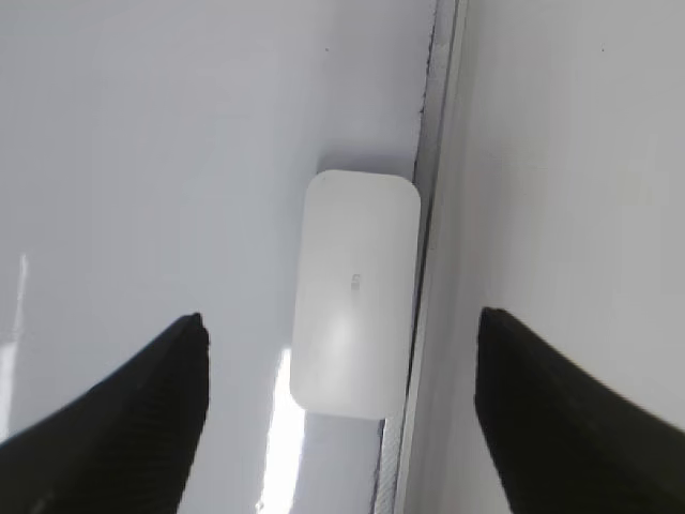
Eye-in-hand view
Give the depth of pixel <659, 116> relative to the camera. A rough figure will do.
30 centimeters

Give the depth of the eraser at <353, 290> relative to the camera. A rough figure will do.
29 centimeters

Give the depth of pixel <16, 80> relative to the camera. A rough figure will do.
32 centimeters

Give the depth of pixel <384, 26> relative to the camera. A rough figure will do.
31 centimeters

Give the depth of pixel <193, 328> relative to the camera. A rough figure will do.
11 centimeters

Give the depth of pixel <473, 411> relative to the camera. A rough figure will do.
31 centimeters

